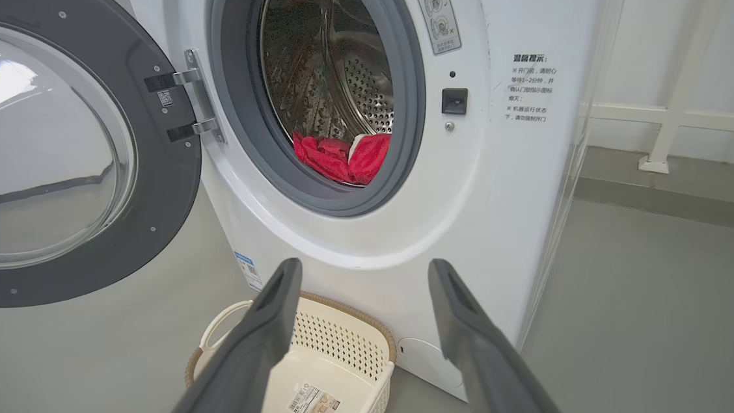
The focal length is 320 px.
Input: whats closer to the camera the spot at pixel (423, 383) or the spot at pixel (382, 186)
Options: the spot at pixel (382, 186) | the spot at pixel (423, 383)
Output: the spot at pixel (382, 186)
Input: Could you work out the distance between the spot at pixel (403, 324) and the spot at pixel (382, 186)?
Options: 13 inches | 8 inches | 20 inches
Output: 8 inches
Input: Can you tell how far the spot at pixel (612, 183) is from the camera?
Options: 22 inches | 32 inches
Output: 32 inches
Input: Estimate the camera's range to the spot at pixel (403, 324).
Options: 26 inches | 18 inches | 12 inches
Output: 18 inches
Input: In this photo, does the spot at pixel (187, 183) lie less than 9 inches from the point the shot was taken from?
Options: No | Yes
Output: No
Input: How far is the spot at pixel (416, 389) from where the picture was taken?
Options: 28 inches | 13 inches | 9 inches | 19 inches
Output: 19 inches
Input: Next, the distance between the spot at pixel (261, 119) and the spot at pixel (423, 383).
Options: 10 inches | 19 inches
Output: 19 inches
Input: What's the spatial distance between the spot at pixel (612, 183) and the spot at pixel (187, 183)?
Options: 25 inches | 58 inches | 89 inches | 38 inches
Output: 38 inches
